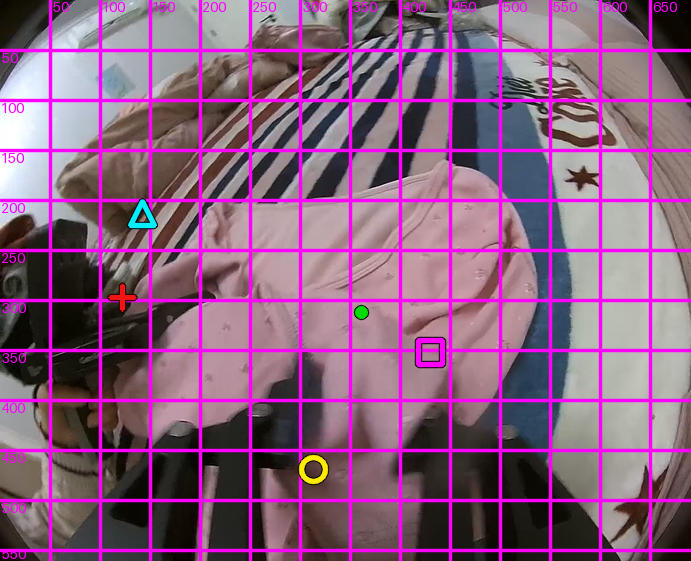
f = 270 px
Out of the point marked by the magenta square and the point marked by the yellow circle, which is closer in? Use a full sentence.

Between the point marked by the magenta square and the point marked by the yellow circle, the one that comes first in depth is the point marked by the yellow circle.

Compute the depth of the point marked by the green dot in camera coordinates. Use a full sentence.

The camera's distance to the point marked by the green dot comes out to 130 millimetres.

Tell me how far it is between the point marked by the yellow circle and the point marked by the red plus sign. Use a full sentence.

In the real scene, the point marked by the yellow circle and the point marked by the red plus sign are separated by 388 millimetres, point to point.

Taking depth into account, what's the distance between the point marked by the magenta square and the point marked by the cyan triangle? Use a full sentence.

The distance from the point marked by the magenta square to the point marked by the cyan triangle is 695 millimetres.

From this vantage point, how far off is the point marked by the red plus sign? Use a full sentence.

From the viewpoint of this photo, the point marked by the red plus sign is 307 millimetres away.

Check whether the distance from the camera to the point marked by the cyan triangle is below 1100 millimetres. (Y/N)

Y.

